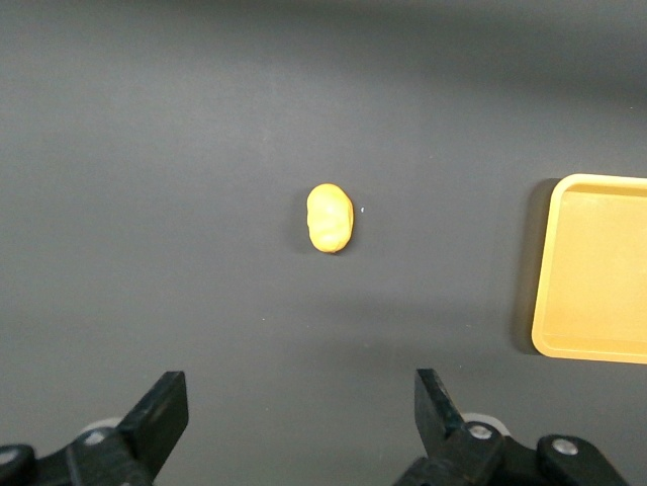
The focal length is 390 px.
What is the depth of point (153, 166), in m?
0.565
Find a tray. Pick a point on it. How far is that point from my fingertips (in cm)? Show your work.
Where the fingertips would meet: pixel (302, 395), depth: about 16.4 cm
Tray: pixel (591, 293), depth: about 57.8 cm
Ahead = object depth - fingertip depth = 57.8 - 16.4 = 41.4 cm
Right of the fingertips: about 40.5 cm
Down from the fingertips: about 0.6 cm
Straight-line distance = sqrt(ahead^2 + right^2 + down^2) = sqrt(41.4^2 + 40.5^2 + 0.6^2) = 57.9 cm
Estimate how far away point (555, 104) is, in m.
0.548
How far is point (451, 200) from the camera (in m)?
0.567
